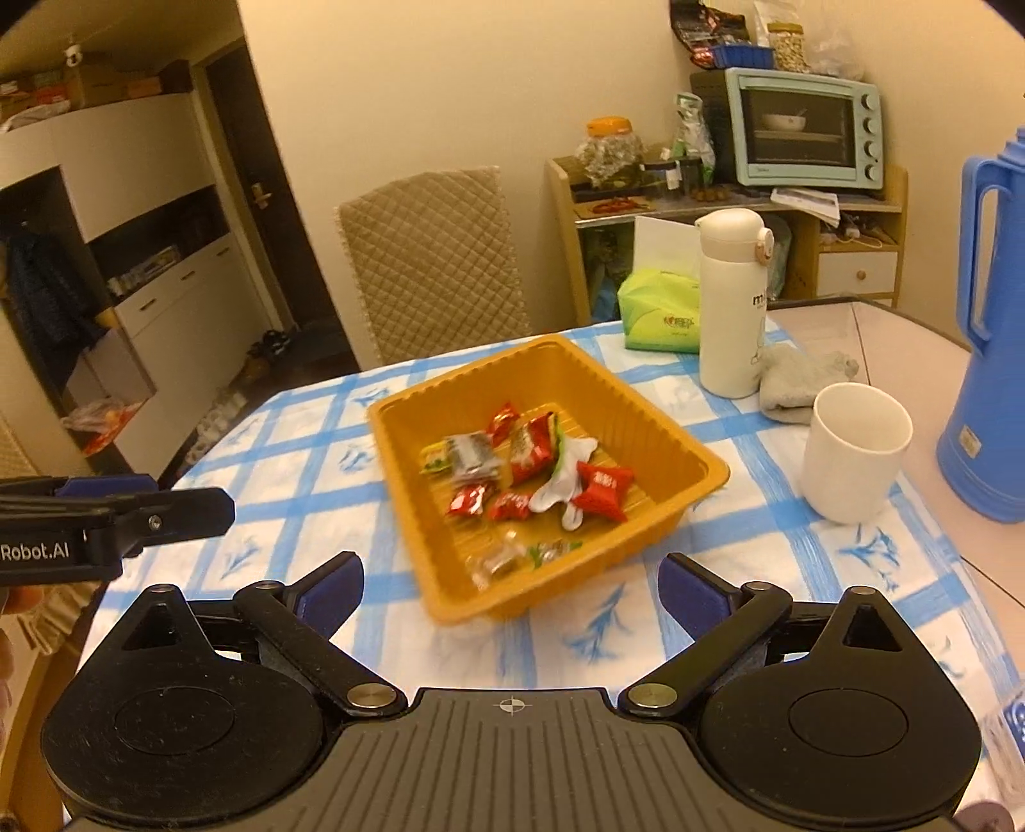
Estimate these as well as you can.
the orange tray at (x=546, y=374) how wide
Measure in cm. 21.9 cm
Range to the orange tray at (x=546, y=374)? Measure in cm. 51.2 cm
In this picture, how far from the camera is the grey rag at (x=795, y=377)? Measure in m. 0.425 m
